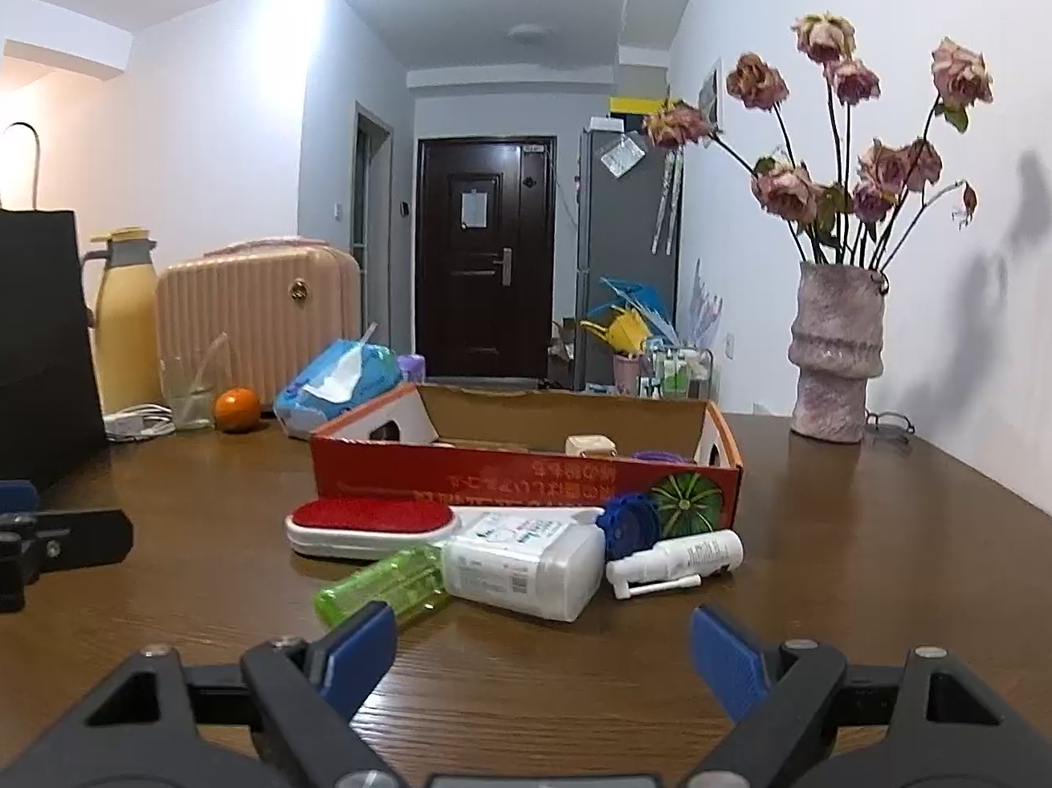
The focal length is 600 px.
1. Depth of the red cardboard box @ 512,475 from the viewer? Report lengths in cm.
~43.2 cm
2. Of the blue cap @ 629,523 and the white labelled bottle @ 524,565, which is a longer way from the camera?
The blue cap
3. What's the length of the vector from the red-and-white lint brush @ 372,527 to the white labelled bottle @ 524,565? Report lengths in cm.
~12.5 cm
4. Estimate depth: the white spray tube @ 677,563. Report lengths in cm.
~37.5 cm
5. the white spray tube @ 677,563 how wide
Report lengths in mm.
~32 mm
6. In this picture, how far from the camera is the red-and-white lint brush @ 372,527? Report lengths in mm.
~396 mm
